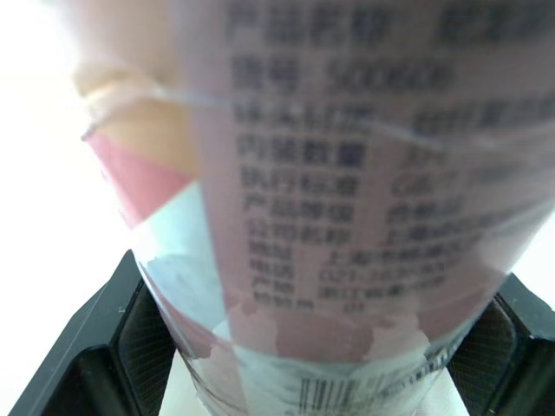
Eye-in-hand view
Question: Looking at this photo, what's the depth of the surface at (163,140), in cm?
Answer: Around 4.5 cm.

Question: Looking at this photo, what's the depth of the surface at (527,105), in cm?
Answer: Around 4.0 cm.

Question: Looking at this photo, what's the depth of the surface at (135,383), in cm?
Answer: Around 6.2 cm.

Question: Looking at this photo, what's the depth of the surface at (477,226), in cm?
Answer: Around 4.8 cm.

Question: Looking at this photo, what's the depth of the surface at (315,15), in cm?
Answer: Around 3.5 cm.

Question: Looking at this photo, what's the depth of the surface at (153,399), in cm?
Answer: Around 6.7 cm.

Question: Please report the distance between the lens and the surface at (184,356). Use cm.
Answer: Around 6.7 cm.

